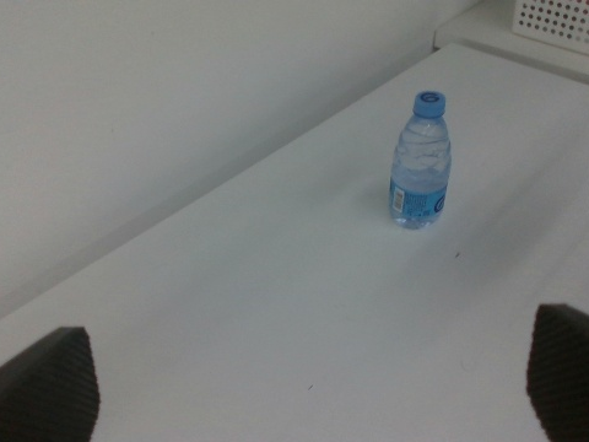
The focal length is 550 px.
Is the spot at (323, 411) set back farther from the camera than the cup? I can't tell, because I don't see any cup.
Which is closest to the camera between the spot at (209, 414) and the spot at (216, 103)? Tell me briefly. the spot at (209, 414)
What's the distance from my viewpoint to the spot at (306, 152)? Answer in a sentence. It's about 76.6 centimetres away.
Point to a bottle, then give the depth in centimetres. (421, 160), 60.0 centimetres
